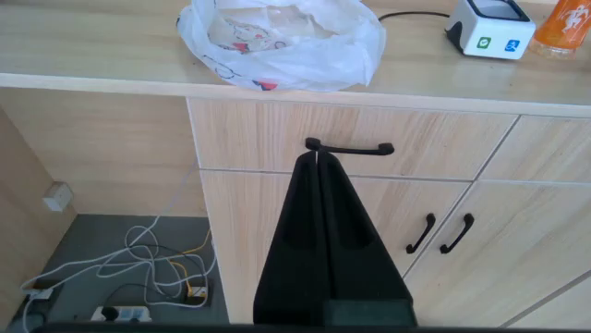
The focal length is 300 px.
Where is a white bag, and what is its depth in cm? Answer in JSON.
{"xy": [308, 55], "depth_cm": 31.1}
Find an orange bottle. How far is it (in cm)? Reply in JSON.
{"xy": [559, 37], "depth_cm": 50.1}
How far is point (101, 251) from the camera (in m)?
1.154
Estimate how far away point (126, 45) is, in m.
0.427
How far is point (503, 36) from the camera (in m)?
0.461
